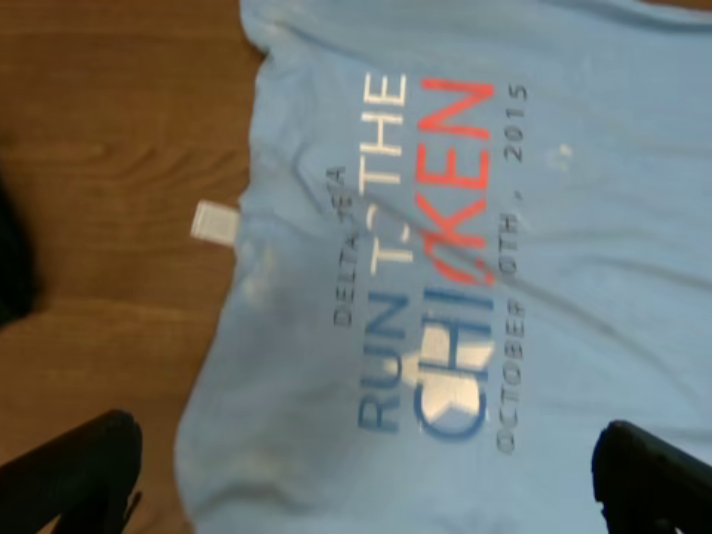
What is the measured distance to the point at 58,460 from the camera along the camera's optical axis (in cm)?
7.3

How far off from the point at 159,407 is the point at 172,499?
73 mm

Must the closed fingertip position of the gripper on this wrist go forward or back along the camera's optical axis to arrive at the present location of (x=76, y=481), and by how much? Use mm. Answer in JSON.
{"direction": "back", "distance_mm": 18}

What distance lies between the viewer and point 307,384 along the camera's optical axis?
377mm

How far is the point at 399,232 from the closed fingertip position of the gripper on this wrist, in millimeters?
291

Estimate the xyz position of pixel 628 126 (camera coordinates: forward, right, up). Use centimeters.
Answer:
(37.7, 21.8, 11.2)

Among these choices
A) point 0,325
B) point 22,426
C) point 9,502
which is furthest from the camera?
point 22,426

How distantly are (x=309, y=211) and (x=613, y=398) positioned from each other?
283mm

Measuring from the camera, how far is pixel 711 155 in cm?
37.5

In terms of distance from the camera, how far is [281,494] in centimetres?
37.6

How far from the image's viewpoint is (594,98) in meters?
0.377

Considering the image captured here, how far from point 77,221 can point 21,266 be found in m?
0.051

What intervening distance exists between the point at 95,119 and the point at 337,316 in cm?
24.4

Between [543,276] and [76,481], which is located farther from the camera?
[543,276]

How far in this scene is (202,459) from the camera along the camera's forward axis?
0.377 m

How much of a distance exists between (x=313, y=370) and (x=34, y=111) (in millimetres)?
298

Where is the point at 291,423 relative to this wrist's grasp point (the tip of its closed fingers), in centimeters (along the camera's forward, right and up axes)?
(28.2, -5.2, -8.8)

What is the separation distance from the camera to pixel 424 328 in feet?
1.236

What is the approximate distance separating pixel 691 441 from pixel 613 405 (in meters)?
0.071

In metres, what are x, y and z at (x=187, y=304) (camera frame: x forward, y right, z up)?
(0.379, -0.130, -0.030)

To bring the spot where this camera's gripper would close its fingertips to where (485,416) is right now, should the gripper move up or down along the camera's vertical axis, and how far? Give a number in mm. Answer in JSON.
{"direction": "down", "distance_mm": 83}

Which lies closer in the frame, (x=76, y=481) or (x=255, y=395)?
(x=76, y=481)

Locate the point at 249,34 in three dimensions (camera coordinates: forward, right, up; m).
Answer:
(0.380, -0.083, 0.182)

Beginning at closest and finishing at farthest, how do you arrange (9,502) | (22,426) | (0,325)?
(9,502), (0,325), (22,426)

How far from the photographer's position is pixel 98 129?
382 millimetres

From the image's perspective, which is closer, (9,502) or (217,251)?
(9,502)

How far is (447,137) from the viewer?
378 millimetres
